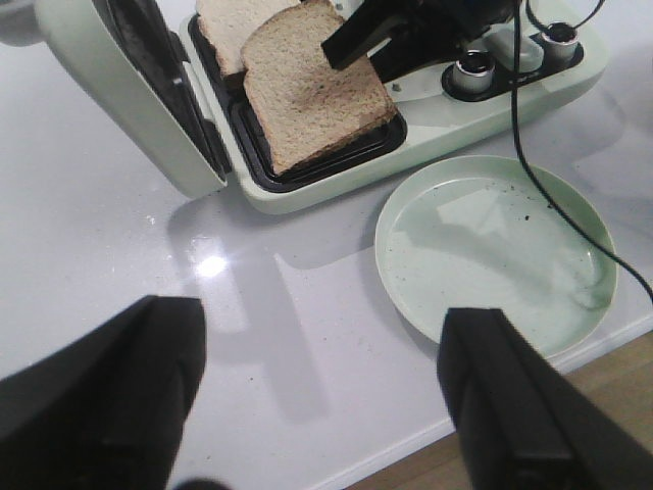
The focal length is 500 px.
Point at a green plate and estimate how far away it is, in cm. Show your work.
Location: (470, 237)
Endpoints: (406, 180), (565, 349)
Apparent size = √((565 − 406)² + (349 − 180)²) = 232 px
Actual size ≈ 17.9 cm
Depth = focal length × actual size ÷ apparent size = 500 × 17.9 ÷ 232 = 38.6 cm
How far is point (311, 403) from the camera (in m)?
0.37
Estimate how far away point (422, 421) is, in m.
0.36
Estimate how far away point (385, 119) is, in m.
0.38
